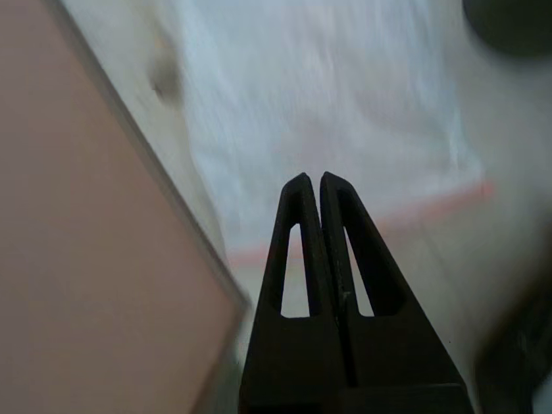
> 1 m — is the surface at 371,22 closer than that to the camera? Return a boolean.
True
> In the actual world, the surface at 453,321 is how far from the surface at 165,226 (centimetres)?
47 cm
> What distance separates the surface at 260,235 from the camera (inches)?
23 in
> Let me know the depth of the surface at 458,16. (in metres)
0.61 m
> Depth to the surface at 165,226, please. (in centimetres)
56 cm
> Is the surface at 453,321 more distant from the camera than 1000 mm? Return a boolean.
False
